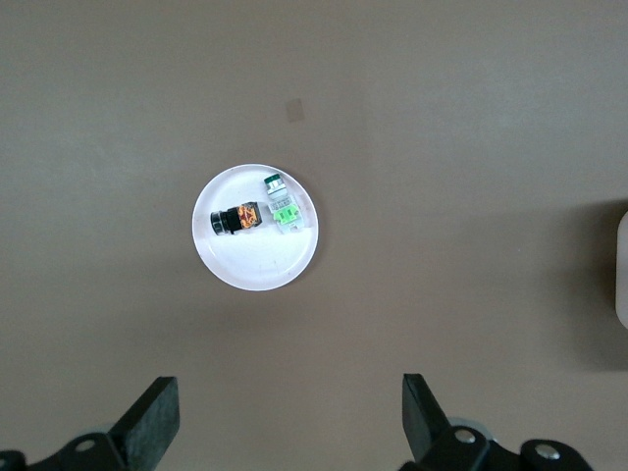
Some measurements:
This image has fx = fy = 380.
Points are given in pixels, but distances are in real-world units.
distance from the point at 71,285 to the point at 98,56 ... 35.0 cm
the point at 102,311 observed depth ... 60.5 cm
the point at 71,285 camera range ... 60.1 cm
